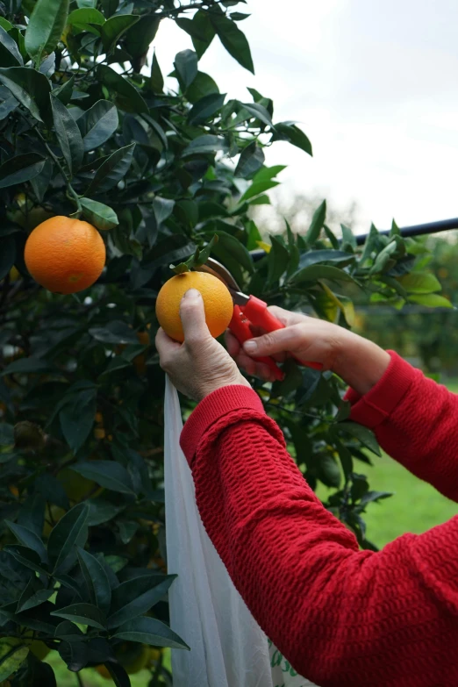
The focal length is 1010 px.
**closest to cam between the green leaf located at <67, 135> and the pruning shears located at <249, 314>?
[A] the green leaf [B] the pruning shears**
[A] the green leaf

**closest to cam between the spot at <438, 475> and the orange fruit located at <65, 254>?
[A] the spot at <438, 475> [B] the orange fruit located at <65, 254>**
[B] the orange fruit located at <65, 254>

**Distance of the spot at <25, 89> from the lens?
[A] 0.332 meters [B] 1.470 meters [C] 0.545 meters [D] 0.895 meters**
[D] 0.895 meters

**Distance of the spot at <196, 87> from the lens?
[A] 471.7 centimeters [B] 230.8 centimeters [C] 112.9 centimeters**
[C] 112.9 centimeters

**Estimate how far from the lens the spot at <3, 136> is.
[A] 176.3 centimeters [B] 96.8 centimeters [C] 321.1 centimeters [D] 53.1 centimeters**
[B] 96.8 centimeters

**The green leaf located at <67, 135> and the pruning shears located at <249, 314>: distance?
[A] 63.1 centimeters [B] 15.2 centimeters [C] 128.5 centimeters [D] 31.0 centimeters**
[D] 31.0 centimeters

